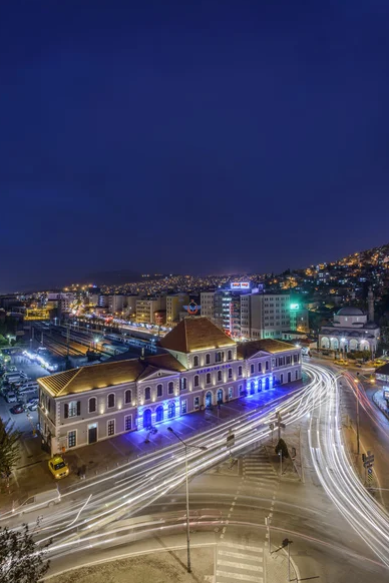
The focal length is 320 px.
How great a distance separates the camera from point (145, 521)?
22.5 m

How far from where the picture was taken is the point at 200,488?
26.3 metres

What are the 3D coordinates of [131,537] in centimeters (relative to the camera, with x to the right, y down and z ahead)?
(-412, 1633, 2095)

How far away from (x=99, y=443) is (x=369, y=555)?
26036mm

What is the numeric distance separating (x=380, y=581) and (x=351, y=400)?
1370 inches

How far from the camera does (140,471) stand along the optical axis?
28.9 m

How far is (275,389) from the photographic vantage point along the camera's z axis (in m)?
55.1

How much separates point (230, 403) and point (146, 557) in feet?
97.5

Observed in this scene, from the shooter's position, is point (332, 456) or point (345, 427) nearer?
point (332, 456)

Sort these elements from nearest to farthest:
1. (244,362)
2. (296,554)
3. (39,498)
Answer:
(296,554) < (39,498) < (244,362)

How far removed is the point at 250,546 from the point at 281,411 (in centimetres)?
2566

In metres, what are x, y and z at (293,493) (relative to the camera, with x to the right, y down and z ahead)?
(8.00, 16.50, 25.78)

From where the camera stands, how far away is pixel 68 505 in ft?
79.6

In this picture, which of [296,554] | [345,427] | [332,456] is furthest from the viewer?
[345,427]

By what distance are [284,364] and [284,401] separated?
10.6 meters

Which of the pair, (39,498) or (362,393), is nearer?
(39,498)

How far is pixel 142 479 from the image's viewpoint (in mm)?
27635

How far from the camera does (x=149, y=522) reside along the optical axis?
22358 millimetres

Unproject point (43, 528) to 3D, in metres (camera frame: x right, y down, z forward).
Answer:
(-10.33, 16.36, 21.76)

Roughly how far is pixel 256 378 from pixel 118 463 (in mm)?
28582

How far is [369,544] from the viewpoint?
20384mm

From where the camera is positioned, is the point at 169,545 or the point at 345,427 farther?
the point at 345,427

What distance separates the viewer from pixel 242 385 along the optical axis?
50936mm
